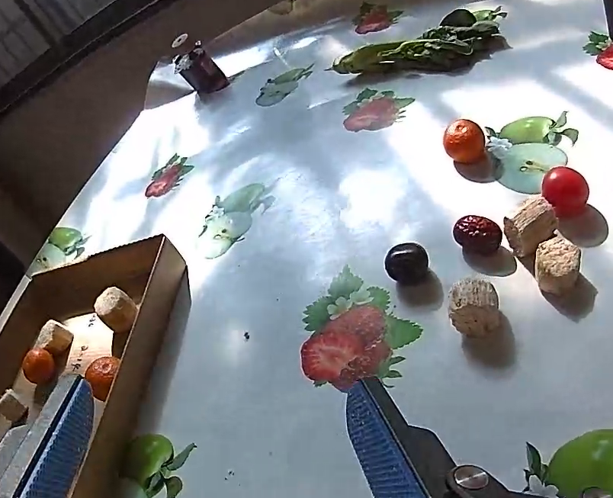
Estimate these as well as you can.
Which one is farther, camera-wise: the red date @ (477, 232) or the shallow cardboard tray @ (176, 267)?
the shallow cardboard tray
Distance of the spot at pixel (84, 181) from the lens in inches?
74.6in
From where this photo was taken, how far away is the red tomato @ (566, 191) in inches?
10.1in
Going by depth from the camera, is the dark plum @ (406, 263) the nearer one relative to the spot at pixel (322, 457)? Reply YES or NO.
NO
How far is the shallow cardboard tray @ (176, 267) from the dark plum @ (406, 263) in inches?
8.1in
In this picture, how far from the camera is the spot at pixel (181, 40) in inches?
27.0in
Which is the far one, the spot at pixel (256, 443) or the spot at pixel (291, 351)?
the spot at pixel (291, 351)
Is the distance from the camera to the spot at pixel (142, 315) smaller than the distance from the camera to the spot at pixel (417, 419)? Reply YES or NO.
NO
